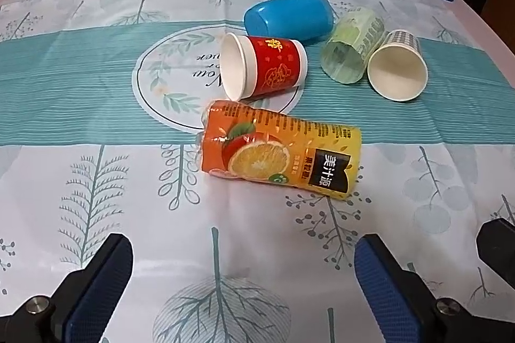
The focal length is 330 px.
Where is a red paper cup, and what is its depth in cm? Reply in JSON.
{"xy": [263, 66], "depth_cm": 30.7}
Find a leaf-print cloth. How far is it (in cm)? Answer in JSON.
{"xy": [81, 195], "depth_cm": 26.9}
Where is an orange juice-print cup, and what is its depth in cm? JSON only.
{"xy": [282, 153], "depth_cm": 24.3}
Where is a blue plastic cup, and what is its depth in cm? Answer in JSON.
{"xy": [290, 16], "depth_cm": 37.3}
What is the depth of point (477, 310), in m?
0.211
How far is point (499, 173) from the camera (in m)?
0.303
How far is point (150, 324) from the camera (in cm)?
20.8
